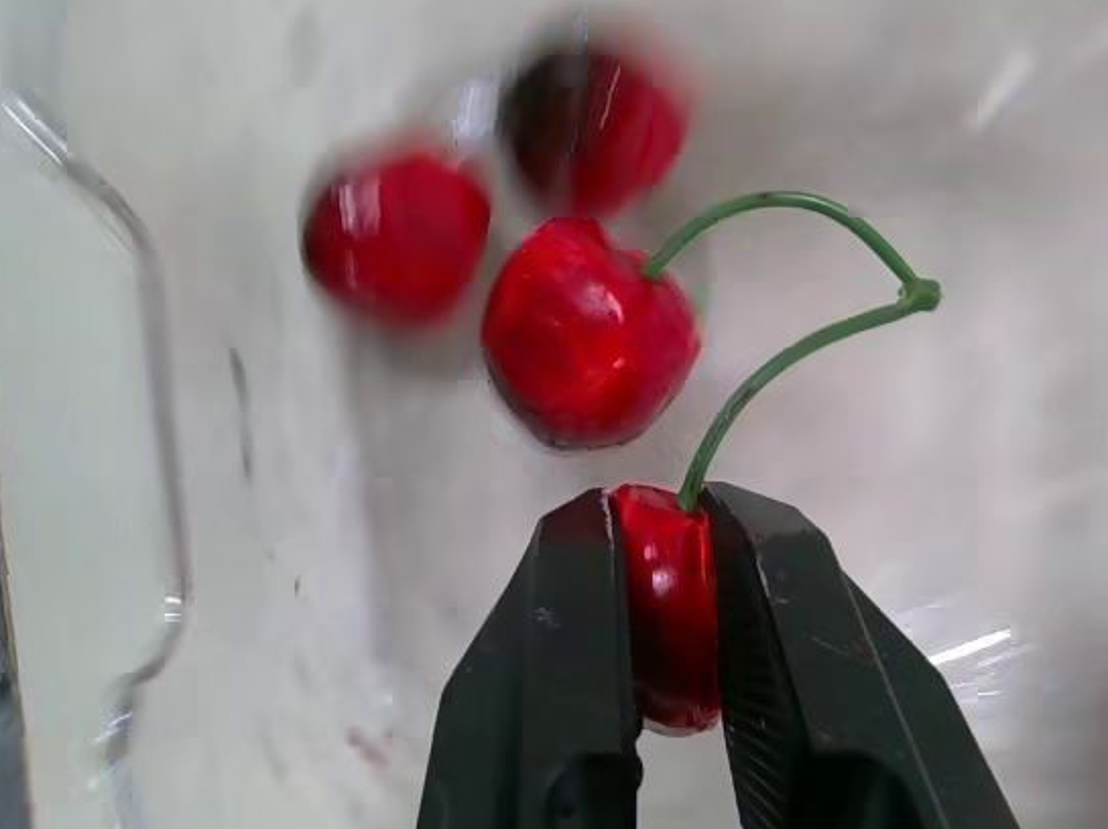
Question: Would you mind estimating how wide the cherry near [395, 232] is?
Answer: 2.8 centimetres

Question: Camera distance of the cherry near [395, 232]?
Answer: I'd estimate 13.1 centimetres.

